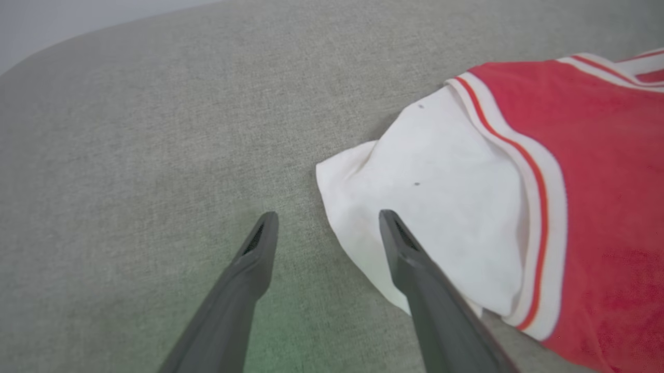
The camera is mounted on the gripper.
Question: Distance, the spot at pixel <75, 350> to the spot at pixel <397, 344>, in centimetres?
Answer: About 16.5 centimetres apart.

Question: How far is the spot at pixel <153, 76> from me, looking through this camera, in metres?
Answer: Roughly 0.189 metres from the viewpoint.

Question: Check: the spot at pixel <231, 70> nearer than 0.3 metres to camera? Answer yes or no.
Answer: Yes

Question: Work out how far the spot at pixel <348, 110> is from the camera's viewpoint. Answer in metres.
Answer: About 0.166 metres.

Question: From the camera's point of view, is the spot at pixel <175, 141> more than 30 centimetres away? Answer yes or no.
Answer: No

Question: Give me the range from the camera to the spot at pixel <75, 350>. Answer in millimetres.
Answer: Around 124 millimetres.

